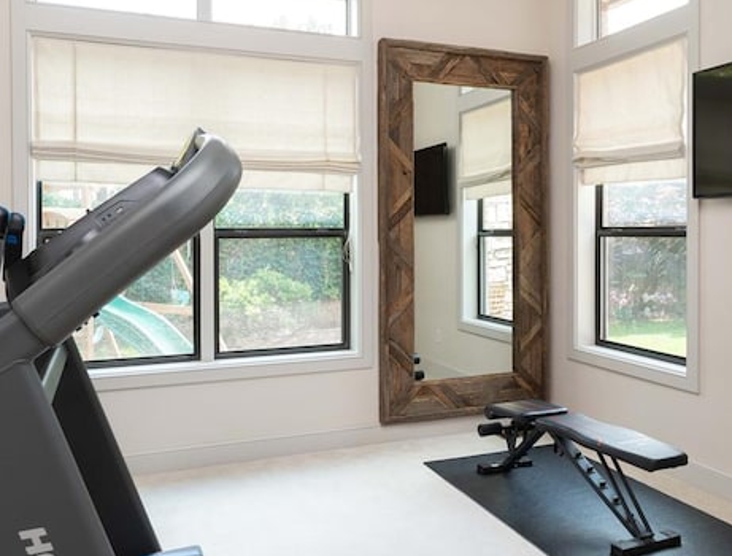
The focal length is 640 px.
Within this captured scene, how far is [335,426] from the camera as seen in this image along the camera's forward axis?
149 inches

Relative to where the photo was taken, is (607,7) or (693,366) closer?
(693,366)

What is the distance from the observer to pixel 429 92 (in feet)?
12.9

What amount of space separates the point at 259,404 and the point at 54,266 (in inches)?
106

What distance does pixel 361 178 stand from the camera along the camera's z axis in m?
3.77

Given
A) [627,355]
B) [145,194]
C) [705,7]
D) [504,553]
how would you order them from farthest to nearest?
[627,355], [705,7], [504,553], [145,194]

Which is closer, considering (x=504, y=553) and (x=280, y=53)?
(x=504, y=553)

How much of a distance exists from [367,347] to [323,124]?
4.39ft

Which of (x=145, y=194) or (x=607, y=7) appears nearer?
(x=145, y=194)

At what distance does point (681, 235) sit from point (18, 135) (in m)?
3.43

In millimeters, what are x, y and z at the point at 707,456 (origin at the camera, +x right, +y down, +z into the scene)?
(1666, 873, 3306)

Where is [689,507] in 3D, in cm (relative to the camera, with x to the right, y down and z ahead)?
(146, 104, 306)

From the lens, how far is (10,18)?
2.97 metres

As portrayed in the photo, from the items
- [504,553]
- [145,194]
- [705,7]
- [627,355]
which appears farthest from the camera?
[627,355]

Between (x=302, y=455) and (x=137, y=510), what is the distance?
1726 millimetres

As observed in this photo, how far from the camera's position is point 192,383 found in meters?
3.46

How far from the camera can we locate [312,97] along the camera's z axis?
363 cm

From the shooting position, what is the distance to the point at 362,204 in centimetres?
378

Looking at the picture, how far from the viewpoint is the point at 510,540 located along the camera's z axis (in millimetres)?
2690

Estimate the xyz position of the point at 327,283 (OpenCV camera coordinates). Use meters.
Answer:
(-0.24, 0.03, 3.87)

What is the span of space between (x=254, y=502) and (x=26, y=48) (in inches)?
97.6

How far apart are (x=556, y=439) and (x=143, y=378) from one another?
2.07 m

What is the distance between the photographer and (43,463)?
1.03 m
